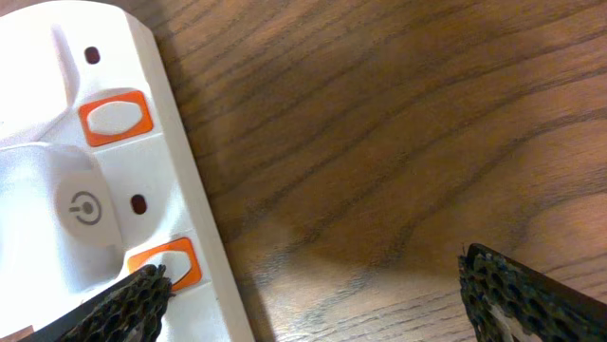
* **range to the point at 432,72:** 11.4 centimeters.
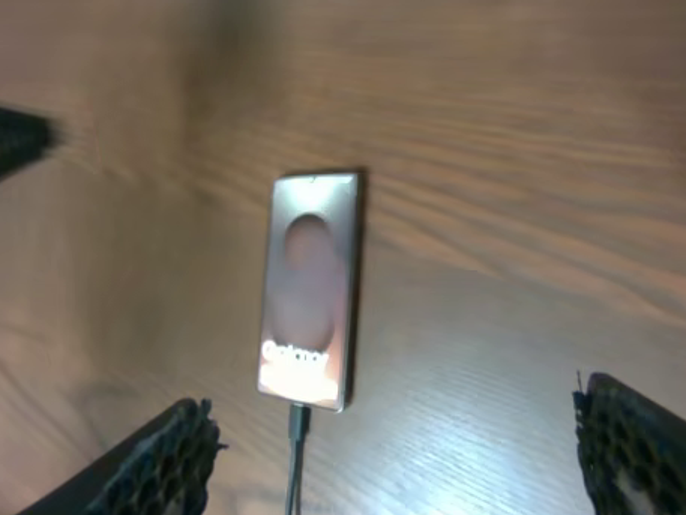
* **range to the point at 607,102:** 26.5 centimeters.
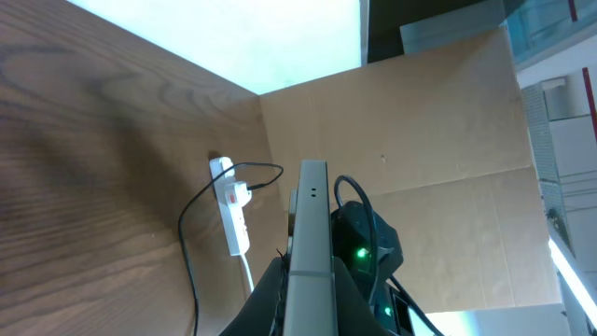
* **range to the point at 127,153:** 40.8 centimeters.
